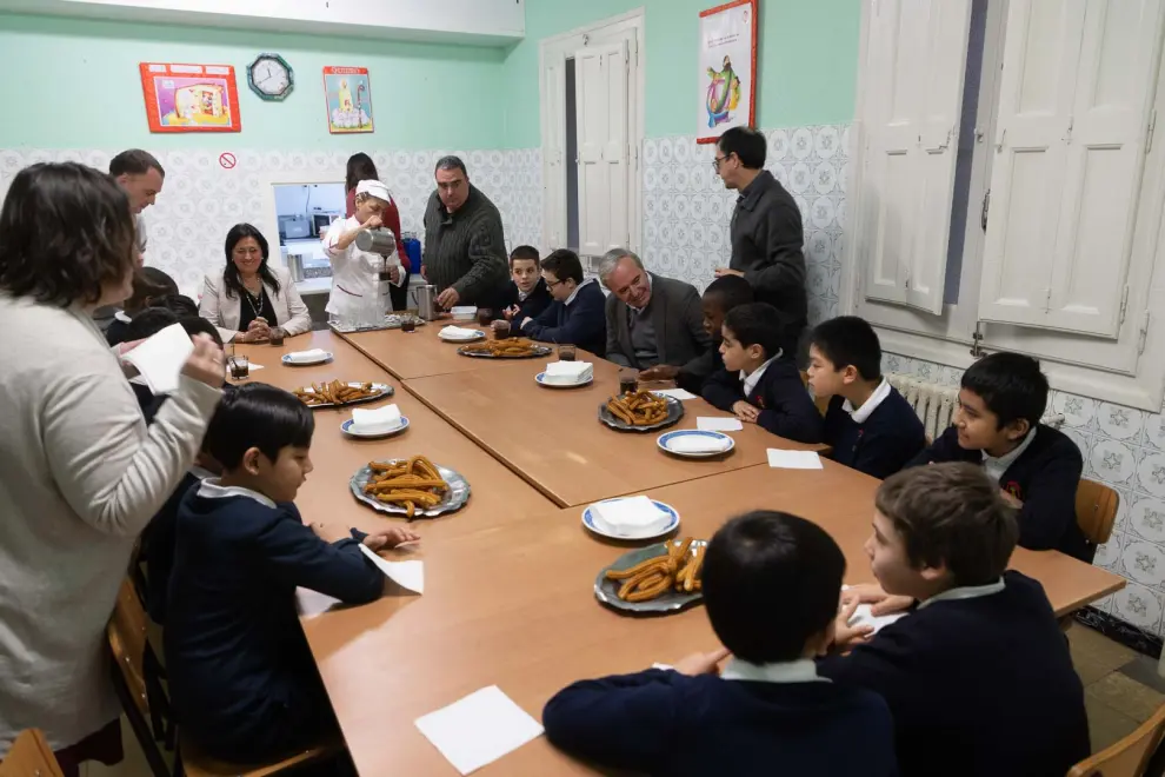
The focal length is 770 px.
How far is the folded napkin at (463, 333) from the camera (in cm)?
409.4
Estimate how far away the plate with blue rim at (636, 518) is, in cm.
183.9
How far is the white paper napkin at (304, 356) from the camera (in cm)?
360.2
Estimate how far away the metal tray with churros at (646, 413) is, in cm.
268.4
